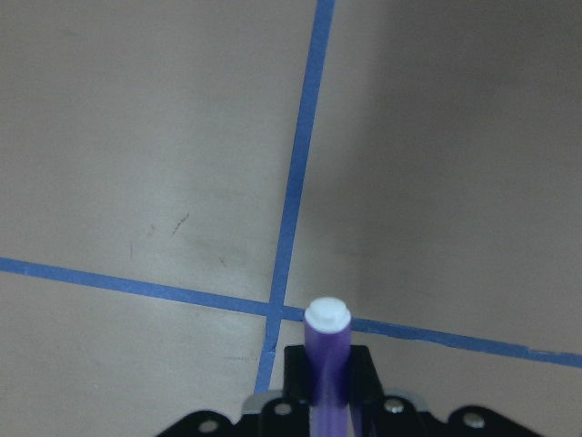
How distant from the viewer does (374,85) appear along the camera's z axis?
0.252 meters

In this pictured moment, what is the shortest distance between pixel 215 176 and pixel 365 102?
0.103 m

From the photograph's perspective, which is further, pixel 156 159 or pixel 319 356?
pixel 156 159

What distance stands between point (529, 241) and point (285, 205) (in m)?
0.159

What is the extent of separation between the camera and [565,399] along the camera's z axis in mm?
301

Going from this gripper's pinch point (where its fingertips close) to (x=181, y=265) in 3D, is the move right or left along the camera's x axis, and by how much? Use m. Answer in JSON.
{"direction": "left", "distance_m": 0.088}

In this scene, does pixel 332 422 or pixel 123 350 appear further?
pixel 123 350

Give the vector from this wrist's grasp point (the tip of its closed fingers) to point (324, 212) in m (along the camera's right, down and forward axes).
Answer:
(0.007, -0.062, 0.111)

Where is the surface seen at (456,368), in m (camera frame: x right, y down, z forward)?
(0.115, 0.104, 0.297)

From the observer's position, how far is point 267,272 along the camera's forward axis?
283 millimetres

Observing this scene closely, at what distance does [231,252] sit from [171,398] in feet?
0.403

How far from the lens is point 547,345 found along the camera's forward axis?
291 millimetres

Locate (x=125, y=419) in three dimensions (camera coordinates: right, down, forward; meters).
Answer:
(-0.126, 0.149, 0.315)

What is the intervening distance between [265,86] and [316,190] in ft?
0.232

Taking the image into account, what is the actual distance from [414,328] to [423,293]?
0.026m

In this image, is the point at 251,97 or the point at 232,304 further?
the point at 232,304

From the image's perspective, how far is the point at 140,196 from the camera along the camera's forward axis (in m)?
0.273

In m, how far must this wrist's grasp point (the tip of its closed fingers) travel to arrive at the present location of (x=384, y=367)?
0.155

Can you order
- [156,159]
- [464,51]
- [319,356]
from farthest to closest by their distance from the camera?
[156,159] > [464,51] > [319,356]

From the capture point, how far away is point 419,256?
10.91 inches

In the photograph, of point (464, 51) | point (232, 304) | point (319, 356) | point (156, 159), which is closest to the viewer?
point (319, 356)

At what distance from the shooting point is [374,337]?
0.960 ft

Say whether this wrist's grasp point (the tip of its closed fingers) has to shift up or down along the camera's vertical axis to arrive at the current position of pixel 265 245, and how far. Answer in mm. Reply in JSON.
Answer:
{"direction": "up", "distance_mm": 41}

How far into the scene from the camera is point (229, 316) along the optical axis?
0.957ft

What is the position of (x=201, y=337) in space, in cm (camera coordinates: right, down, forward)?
(-6.5, 8.2, 29.6)

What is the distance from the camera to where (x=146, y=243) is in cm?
28.0

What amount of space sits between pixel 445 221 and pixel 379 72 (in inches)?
4.02
